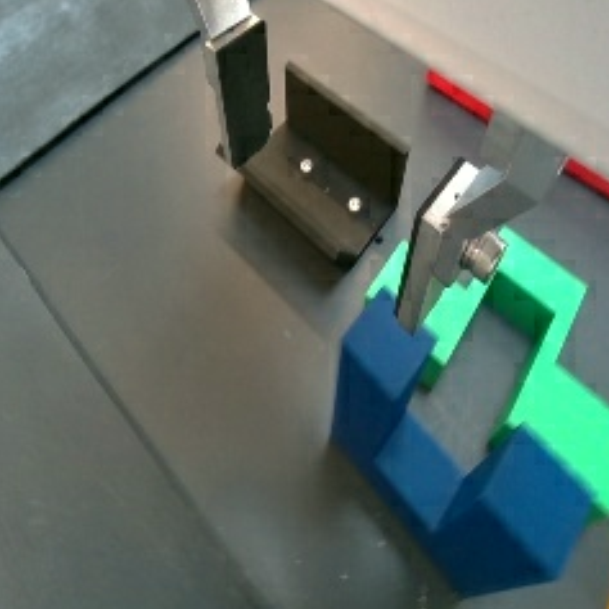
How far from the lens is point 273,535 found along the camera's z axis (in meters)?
0.23

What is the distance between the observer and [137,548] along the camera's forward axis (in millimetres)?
200

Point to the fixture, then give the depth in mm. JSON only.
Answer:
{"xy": [327, 176], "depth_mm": 339}

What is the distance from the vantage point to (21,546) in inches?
6.86

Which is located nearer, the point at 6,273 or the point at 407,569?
the point at 407,569

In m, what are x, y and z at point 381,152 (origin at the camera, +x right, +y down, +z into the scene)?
(0.059, -0.087, 0.305)

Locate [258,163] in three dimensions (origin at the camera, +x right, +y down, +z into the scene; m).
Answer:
(-0.040, -0.092, 0.345)

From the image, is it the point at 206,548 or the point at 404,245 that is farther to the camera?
the point at 404,245

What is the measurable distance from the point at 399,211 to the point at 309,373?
0.13 m

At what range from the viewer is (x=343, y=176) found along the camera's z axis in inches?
13.36

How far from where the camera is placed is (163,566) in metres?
0.20

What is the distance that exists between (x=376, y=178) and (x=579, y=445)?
7.59 inches

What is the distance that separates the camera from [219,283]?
304 millimetres

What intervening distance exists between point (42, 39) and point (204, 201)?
0.19 meters

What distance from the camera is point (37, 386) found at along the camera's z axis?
0.767 feet

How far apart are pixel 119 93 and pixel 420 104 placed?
29.5cm

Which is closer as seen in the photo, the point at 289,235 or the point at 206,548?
the point at 206,548

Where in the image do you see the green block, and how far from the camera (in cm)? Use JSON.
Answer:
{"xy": [569, 420], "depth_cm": 23.0}

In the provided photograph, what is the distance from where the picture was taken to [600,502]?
8.38 inches
